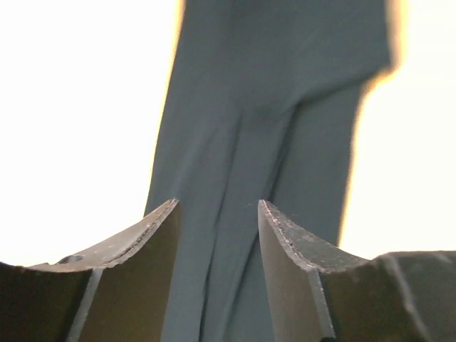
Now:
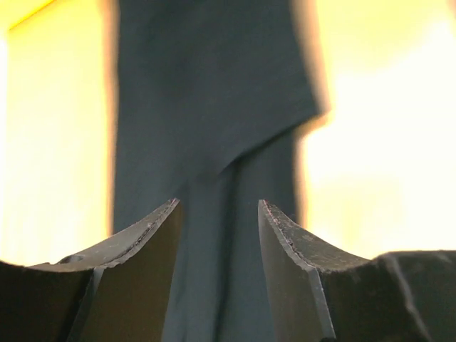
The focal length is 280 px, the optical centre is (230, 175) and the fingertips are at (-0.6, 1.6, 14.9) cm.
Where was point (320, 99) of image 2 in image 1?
[392, 54]
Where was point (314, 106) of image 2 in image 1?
[385, 60]
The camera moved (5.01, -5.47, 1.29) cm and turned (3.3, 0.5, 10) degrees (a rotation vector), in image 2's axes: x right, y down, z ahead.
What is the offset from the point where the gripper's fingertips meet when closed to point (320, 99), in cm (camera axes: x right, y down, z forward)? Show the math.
Same point in image 1: (392, 54)
Lens distortion: small
With the camera's turn undone = (392, 54) rotated by (-3.3, -0.5, -10) degrees = (363, 48)
Disparity in y = 48 − 99 = -51 px
Pixels from centre = 48 − 175 = -127 px
Depth = (focal length × move down − pixels from centre × move ahead) / disparity = (280 × (-5.47) − (-127) × 1.29) / (-51) = (-1531.6 − (-163.83)) / (-51) = -1367.77 / (-51) = 26.8 cm
Right of the camera = (x − centre x) × depth / focal length = (320 − 230) × 26.8 / 280 = 8.6 cm
Down from the camera = (y − centre y) × depth / focal length = (99 − 175) × 26.8 / 280 = -7.3 cm
Offset = (right, down, depth) − fingertips = (8.6, -7.3, 26.8) − (-0.6, 1.6, 14.9) = (9.2, -8.9, 11.9) cm
Between the fingers? no
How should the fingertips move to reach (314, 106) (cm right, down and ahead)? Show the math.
Same point in image 1: (385, 60)
Lens distortion: small
With the camera's turn undone = (385, 60) rotated by (-3.3, -0.5, -10) degrees = (358, 55)
Disparity in y = 55 − 106 = -51 px
Pixels from centre = 55 − 175 = -120 px
Depth = (focal length × move down − pixels from centre × move ahead) / disparity = (280 × (-5.47) − (-120) × 1.29) / (-51) = (-1531.6 − (-154.8)) / (-51) = -1376.8 / (-51) = 27.0 cm
Right of the camera = (x − centre x) × depth / focal length = (314 − 230) × 27.0 / 280 = 8.1 cm
Down from the camera = (y − centre y) × depth / focal length = (106 − 175) × 27.0 / 280 = -6.7 cm
Offset = (right, down, depth) − fingertips = (8.1, -6.7, 27.0) − (-0.6, 1.6, 14.9) = (8.7, -8.3, 12.1) cm
Between the fingers? no
